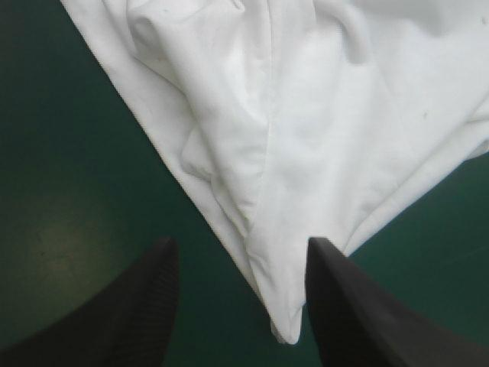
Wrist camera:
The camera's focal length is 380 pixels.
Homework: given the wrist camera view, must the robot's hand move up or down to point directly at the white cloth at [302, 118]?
Judging by the wrist camera, the tool tip reaches alignment with the white cloth by moving up.
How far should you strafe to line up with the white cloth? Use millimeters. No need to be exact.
Measured left/right from the fingertips, the white cloth sits 41 millimeters to the right.
